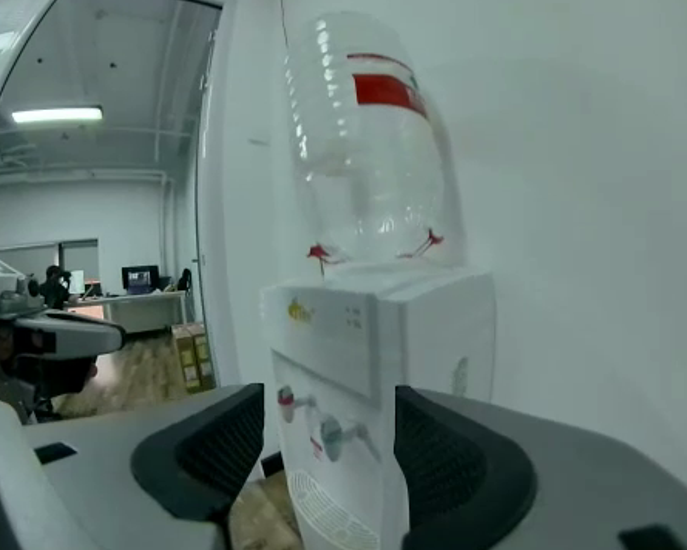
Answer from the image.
In this picture, how far from the camera is the dispenser at <349, 407>?
A. 17.6 cm
B. 27.6 cm
Answer: B
Camera-to-point at <162, 81> range?
A. 98.1 cm
B. 51.5 cm
C. 186.7 cm
D. 355.4 cm
Answer: C
Estimate the distance from the camera to the point at <411, 261>.
A. 32.4 cm
B. 13.4 cm
C. 8.6 cm
D. 20.8 cm
Answer: A
Range to the point at <454, 127>?
A. 66.5 cm
B. 38.4 cm
Answer: B
